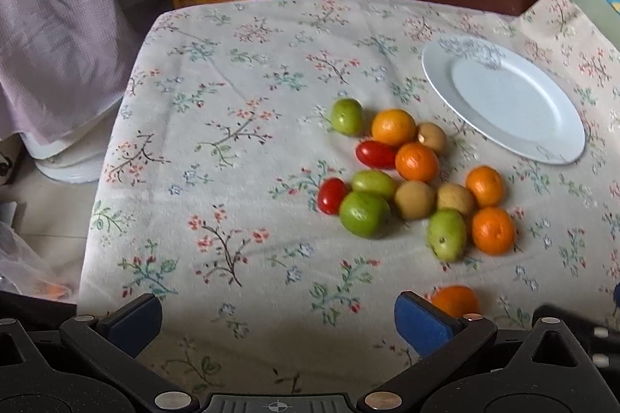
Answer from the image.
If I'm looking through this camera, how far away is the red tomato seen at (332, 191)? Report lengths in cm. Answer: 23.3cm
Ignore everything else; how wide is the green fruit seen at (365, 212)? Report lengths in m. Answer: 0.029m
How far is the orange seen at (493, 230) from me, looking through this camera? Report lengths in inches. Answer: 8.1in
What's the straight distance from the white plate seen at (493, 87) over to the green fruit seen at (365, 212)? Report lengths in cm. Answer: 25.0cm
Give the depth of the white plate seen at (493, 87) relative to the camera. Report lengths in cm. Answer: 32.3cm
